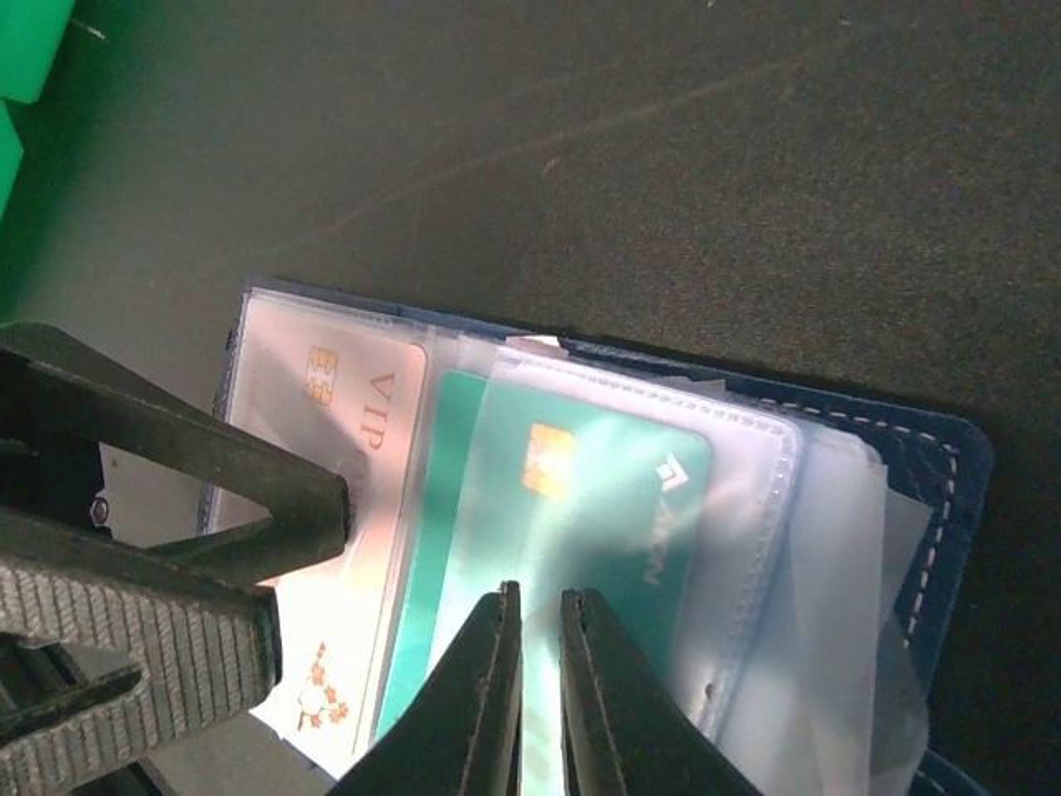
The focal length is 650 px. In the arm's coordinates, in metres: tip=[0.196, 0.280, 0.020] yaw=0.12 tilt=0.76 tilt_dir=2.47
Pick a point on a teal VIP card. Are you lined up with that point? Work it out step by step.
Teal VIP card: pixel (554, 493)
Going straight down, the gripper lands at: (560, 618)
Error right in the picture ≈ -0.001 m
Error up in the picture ≈ 0.019 m
Picture right, in the arm's axes = (cos(yaw), sin(yaw)) = (cos(0.12), sin(0.12)) = (0.993, 0.120)
Picture up, in the arm's axes = (-sin(yaw), cos(yaw)) = (-0.120, 0.993)
Move = error right × picture right + error up × picture up = -0.001 × (0.993, 0.120) + 0.019 × (-0.120, 0.993) = (-0.003, 0.019) m
New position = tip + move = (0.196, 0.280) + (-0.003, 0.019) = (0.193, 0.299) m
Distance to move = √((-0.003)² + 0.019²) = 0.019 m
Lined up (within 0.02 m)? 0.019 < 0.02, so yes
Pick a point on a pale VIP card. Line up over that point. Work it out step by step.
Pale VIP card: pixel (325, 388)
Going straight down, the gripper lands at: (560, 618)
Error right in the picture ≈ -0.057 m
Error up in the picture ≈ 0.038 m
Picture right, in the arm's axes = (cos(yaw), sin(yaw)) = (cos(0.12), sin(0.12)) = (0.993, 0.120)
Picture up, in the arm's axes = (-sin(yaw), cos(yaw)) = (-0.120, 0.993)
Move = error right × picture right + error up × picture up = -0.057 × (0.993, 0.120) + 0.038 × (-0.120, 0.993) = (-0.061, 0.031) m
New position = tip + move = (0.196, 0.280) + (-0.061, 0.031) = (0.135, 0.311) m
Distance to move = √((-0.061)² + 0.031²) = 0.068 m
Lined up before the move (within 0.02 m)? 0.068 ≥ 0.02, so no
